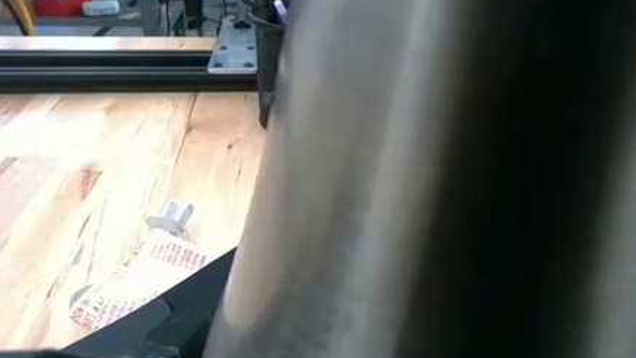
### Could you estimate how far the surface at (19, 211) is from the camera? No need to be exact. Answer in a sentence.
Its depth is about 27 cm.

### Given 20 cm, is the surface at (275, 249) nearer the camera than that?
Yes

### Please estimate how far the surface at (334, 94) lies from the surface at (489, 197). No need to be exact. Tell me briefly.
About 2 cm.

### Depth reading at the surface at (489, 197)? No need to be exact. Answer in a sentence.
The camera is 5 cm from the surface at (489, 197).

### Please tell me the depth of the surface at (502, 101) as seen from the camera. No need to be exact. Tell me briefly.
5 cm.

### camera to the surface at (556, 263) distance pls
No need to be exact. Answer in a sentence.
It's roughly 5 cm from the lens.

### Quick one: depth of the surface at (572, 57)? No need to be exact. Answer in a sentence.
The surface at (572, 57) sits about 4 cm away.

